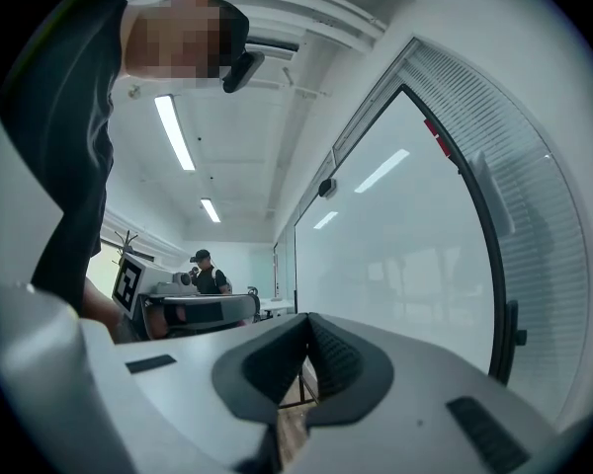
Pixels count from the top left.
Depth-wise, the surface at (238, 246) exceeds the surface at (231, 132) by 2.27 m.
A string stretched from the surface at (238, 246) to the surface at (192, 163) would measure 2.83 m.
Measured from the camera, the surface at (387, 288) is 0.35 m away.
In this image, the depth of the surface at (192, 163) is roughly 1.71 m.
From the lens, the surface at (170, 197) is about 2.99 m away.
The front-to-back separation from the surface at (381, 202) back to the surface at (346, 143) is 0.69 m.
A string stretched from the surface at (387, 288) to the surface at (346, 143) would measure 1.19 m.
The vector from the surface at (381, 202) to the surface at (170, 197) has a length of 4.29 m.
